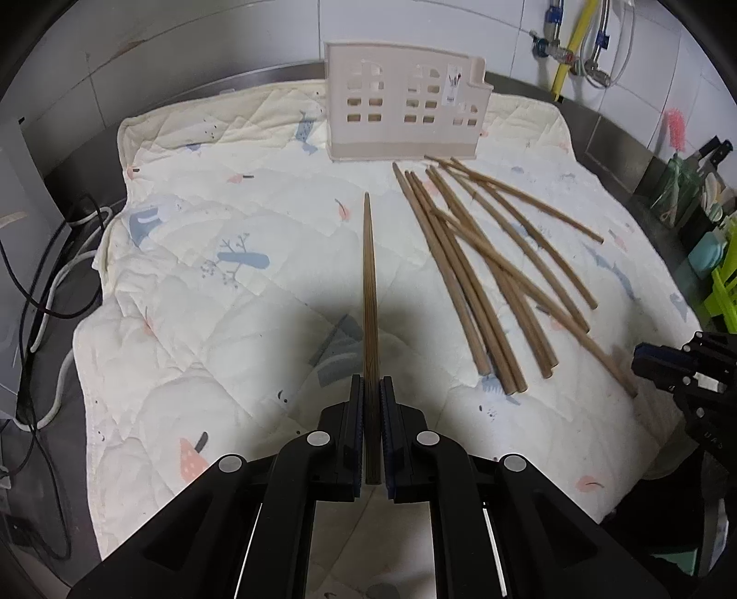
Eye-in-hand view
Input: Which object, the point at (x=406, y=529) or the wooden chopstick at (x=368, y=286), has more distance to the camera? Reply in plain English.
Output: That's the wooden chopstick at (x=368, y=286).
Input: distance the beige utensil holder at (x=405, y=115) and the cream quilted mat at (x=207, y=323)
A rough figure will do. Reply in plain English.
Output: The distance is about 28 cm.
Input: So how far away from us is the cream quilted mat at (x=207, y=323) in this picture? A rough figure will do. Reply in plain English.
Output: I'd estimate 17 cm.
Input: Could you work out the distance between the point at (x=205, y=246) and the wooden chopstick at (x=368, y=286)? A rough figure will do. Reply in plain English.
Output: My estimate is 15 cm.
